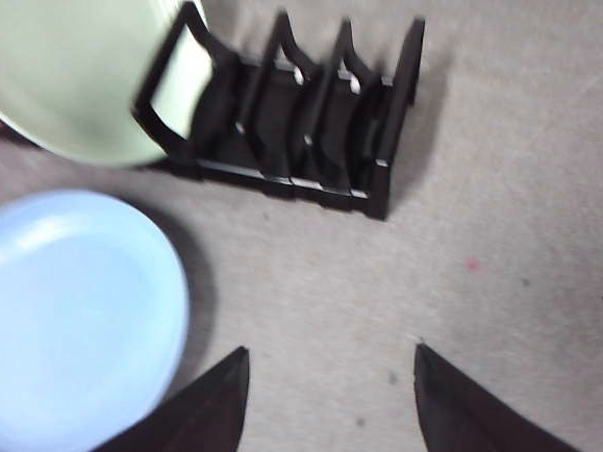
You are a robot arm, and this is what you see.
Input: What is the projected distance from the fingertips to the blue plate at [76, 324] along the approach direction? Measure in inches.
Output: 7.4 in
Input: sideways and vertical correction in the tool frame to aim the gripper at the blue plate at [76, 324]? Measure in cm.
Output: 18.0 cm left, then 9.9 cm down
